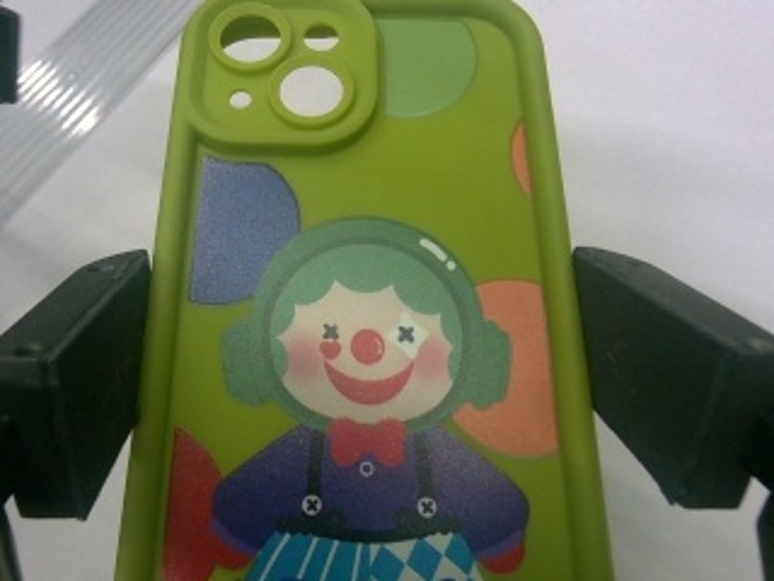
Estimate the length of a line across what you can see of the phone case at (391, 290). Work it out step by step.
Actual size: about 6.6 cm
Opposite edges: (153, 290), (574, 290)
Apparent size = 574 - 153 = 421 px
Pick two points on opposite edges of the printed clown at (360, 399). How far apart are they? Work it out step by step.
Actual size: about 3.9 cm
Opposite edges: (240, 399), (499, 399)
Apparent size = 499 - 240 = 259 px
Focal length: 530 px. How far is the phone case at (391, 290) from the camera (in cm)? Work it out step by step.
Depth = focal length * actual size / apparent size = 530 * 6.6 / 421 = 8.3 cm
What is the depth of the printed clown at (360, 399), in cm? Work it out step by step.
Depth = focal length * actual size / apparent size = 530 * 3.9 / 259 = 8.0 cm
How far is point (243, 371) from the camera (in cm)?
8.1
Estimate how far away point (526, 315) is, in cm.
8.2
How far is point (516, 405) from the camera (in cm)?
7.8
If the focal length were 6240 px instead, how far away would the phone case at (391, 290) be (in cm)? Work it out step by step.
Depth = focal length * actual size / apparent size = 6240 * 6.6 / 421 = 97.8 cm
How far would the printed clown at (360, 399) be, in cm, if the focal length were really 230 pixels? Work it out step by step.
Depth = focal length * actual size / apparent size = 230 * 3.9 / 259 = 3.5 cm
